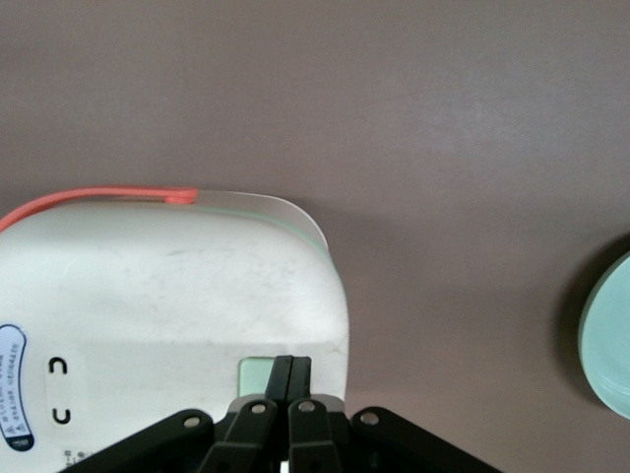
What depth would a depth sensor at the camera report for the small mint-green button at [258, 372]? (in centimeters) Digits only.
18.5
How far does the camera sit from the spot at pixel [91, 158]? (in centimeters) Digits only.
33.3
Need depth of the spot at pixel [363, 344] from the camera. (in centimeters) Digits only.
37.3
how much further is the spot at pixel [491, 393] than the spot at pixel [120, 396] from the cam
(in centimeters) Digits only.
19.9
How much distance separates the camera from the spot at pixel [426, 291]? (in centimeters) Digits only.
36.4
Along the viewing direction, how far away is the spot at pixel [117, 92]? (in centimeters) Digits only.
32.2
Using depth, how far is the spot at pixel [91, 158] from the small mint-green button at [258, 372]? (in centimeters) Digits only.
26.4
